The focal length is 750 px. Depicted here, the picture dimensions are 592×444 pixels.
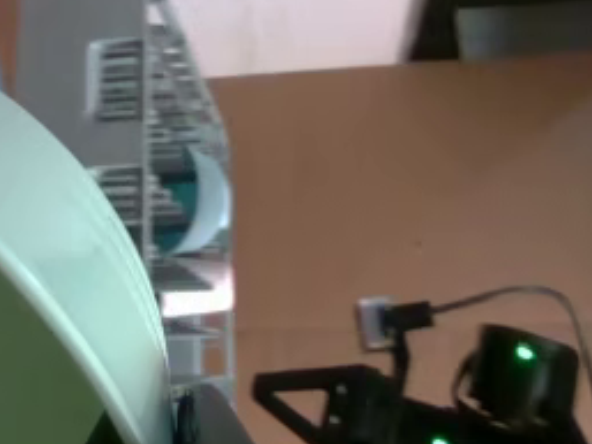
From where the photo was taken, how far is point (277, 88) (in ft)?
3.945

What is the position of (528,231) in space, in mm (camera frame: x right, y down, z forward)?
(325, 10, 1145)

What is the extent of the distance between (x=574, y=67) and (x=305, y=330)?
1.829 ft

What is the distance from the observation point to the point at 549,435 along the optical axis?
22.77 inches

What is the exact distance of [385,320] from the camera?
62.8cm

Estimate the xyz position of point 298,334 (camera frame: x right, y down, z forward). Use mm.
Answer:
(-2, 165, 1141)

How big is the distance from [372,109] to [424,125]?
0.082 m

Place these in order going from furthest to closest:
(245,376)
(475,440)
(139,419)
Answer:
1. (245,376)
2. (475,440)
3. (139,419)

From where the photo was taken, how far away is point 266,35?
42.42 inches

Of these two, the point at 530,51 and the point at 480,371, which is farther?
the point at 530,51

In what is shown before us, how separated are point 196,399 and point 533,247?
1108 mm

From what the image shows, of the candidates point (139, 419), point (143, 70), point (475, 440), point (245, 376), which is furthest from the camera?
point (245, 376)

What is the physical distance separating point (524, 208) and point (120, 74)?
77.1 centimetres

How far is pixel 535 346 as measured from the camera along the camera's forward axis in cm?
58.2

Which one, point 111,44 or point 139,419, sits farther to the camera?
point 111,44

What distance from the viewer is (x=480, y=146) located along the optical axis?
1.167 m

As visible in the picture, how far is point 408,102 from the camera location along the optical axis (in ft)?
3.884

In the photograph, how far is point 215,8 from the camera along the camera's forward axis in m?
0.980

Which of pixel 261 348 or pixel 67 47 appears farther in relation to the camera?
pixel 261 348

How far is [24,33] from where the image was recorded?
53.7 centimetres

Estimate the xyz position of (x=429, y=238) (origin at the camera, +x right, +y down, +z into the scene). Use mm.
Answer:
(189, 21, 1151)

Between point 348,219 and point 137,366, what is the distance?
109.1cm

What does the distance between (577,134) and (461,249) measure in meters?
0.237
